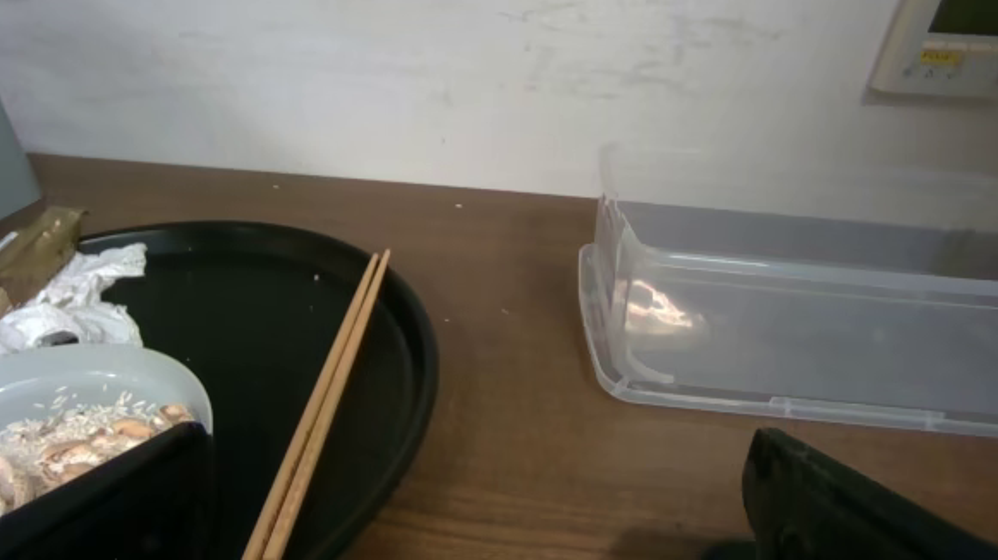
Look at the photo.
<question>Work out where to send the fingers, relative to themselves, to reach the wooden chopstick @ 272,502. Reply in plain English.</question>
<answer>The wooden chopstick @ 272,502 is 9.7cm left, 14.6cm down and 11.6cm forward.</answer>
<question>How much reach is still needed along the approach axis to get level with the food @ 24,459? Reply in plain English.</question>
<answer>About 13.1cm, forward only.</answer>
<question>how much further does the gripper need to advance to be level with the round black tray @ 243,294
Reply in plain English.</question>
<answer>Roughly 29.8cm.</answer>
<question>To center the gripper's aim on the food @ 24,459, which vertical direction in the camera picture? Reply in plain English.</question>
<answer>Down from the camera's view.</answer>
<question>How far laterally do the gripper fingers have to travel to be aligned with the food @ 24,459? Reply in plain English.</question>
<answer>It comes to 22.3cm left.</answer>
<question>what sideways move puts the gripper in line with the round black tray? Reply in plain English.</question>
<answer>Probably 18.0cm left.</answer>
